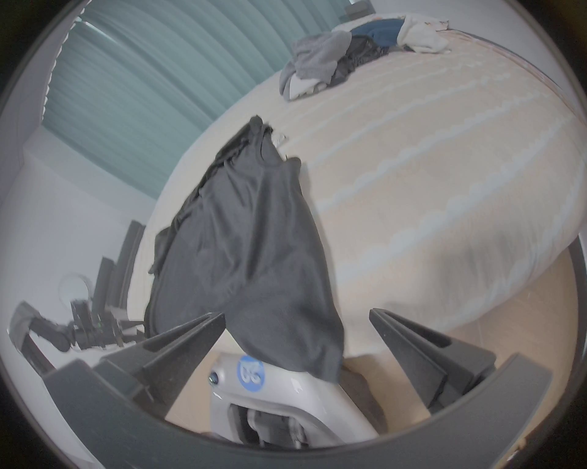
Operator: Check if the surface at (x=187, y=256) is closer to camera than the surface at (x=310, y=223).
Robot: nope
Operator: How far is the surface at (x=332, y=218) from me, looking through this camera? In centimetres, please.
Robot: 15.8 cm
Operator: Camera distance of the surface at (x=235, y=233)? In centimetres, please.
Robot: 22.2 cm
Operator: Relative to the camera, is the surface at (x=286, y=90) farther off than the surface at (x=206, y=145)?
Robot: nope
